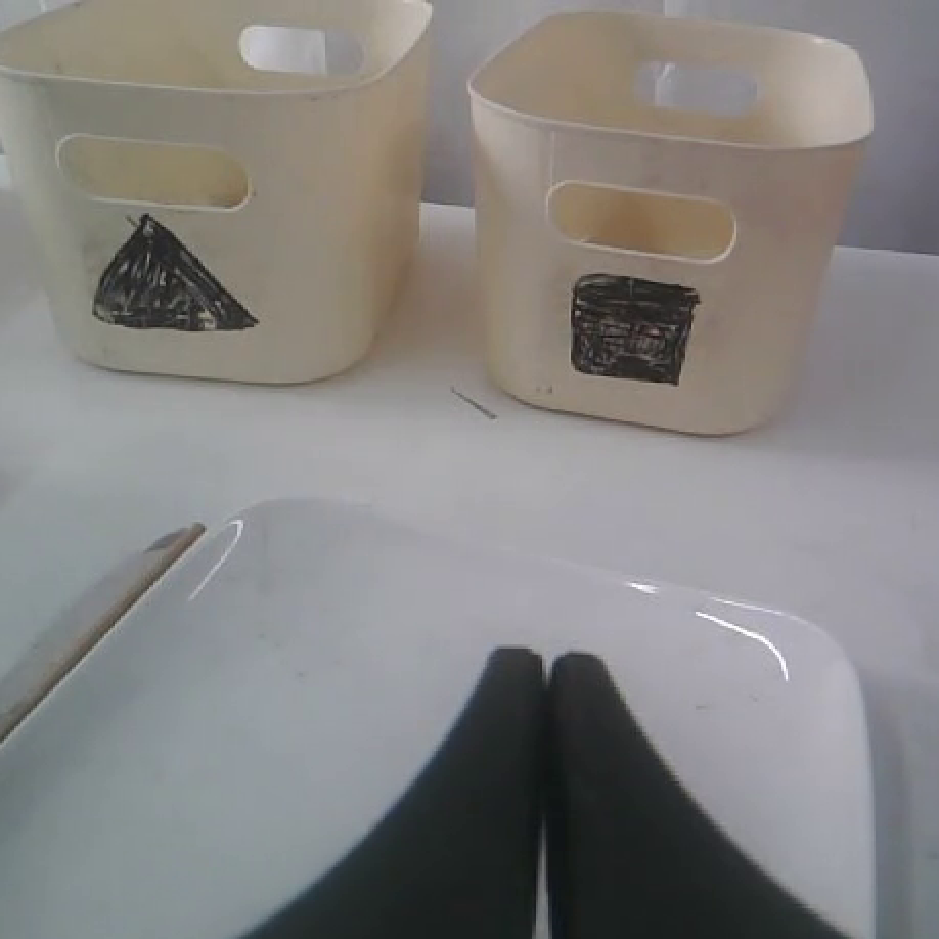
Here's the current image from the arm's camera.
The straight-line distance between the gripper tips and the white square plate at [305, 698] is 26.6 cm.
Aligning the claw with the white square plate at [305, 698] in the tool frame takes 8.4 cm to the left and 13.9 cm down.
